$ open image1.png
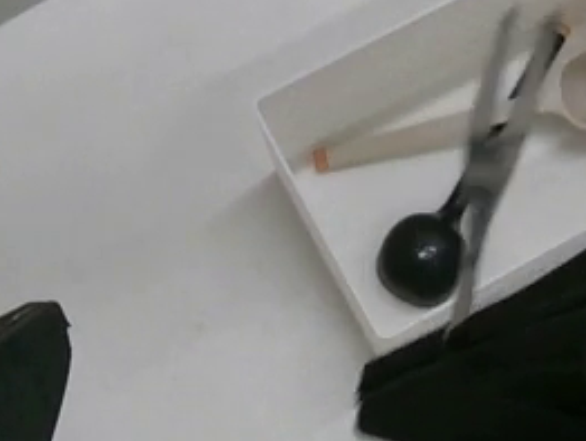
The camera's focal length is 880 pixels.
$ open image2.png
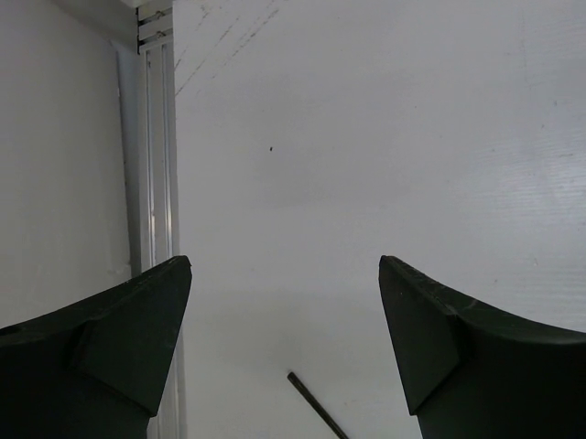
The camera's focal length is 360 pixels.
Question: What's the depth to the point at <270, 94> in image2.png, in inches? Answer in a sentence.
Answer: The depth is 15.5 inches.

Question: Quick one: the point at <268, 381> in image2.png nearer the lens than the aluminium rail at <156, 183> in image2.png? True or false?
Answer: true

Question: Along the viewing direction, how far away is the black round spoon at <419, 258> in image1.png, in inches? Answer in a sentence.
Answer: I'd say 17.0 inches.

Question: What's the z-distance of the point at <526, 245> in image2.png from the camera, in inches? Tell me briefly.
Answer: Roughly 11.4 inches from the viewpoint.

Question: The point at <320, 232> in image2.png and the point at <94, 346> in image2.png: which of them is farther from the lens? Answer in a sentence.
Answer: The point at <320, 232> in image2.png lies farther out.

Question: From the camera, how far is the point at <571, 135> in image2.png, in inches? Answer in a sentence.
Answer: That's 11.1 inches.

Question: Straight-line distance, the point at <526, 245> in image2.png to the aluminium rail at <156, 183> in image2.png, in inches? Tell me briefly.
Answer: Roughly 16.8 inches.

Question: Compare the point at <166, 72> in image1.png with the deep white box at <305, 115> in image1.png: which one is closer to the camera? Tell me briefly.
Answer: Going with the deep white box at <305, 115> in image1.png.

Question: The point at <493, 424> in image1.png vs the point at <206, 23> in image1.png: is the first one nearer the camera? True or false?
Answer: true

